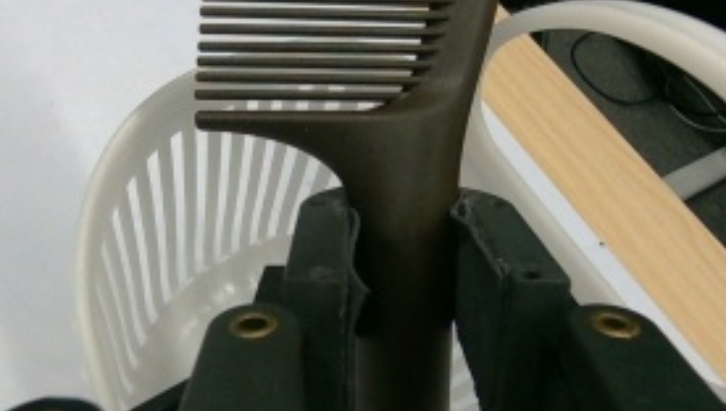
Looking at the spot at pixel (17, 288) and the dark brown plastic comb near (377, 46), the camera sits closer to the dark brown plastic comb near (377, 46).
The distance from the camera to the spot at pixel (661, 85) is 154.0cm.
Of the spot at pixel (366, 90) and the spot at pixel (580, 214), the camera is farther from the spot at pixel (580, 214).
Along the camera's viewing axis, the spot at pixel (135, 375) is 16.7cm out.
The camera sees the spot at pixel (585, 146) at a depth of 31.7cm.
The spot at pixel (432, 111) lies at roughly 8.7cm from the camera.
In the real scene, the dark brown plastic comb near (377, 46) and the spot at pixel (661, 85) are separated by 168.3cm, point to point.
